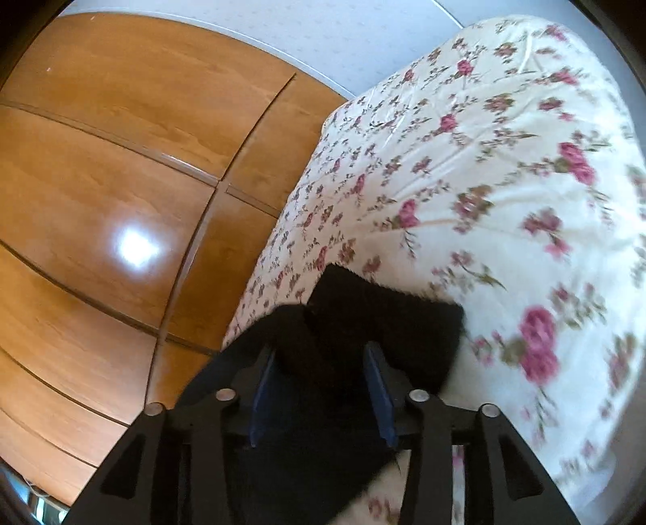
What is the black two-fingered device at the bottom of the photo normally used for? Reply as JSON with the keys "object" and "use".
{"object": "gripper", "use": "grasping and holding items"}
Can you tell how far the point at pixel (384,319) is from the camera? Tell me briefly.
Approximately 14.4 cm.
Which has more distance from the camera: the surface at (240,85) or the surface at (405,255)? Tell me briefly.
The surface at (240,85), I'd say.
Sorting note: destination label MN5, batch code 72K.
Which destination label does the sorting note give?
The destination label is MN5.
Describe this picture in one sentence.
A dark gripper holds a piece of black cloth over white fabric with pink flowers, beside a shiny brown paneled surface.
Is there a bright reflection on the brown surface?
Yes, there is.
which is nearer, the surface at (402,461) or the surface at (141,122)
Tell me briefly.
The surface at (402,461) is the nearer one.
